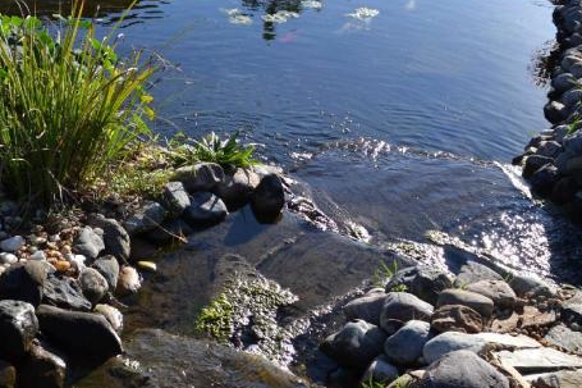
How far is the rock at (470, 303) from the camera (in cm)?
426.2
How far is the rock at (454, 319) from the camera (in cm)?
411.7
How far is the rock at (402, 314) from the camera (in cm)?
417.2
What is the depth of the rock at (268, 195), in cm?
522.3
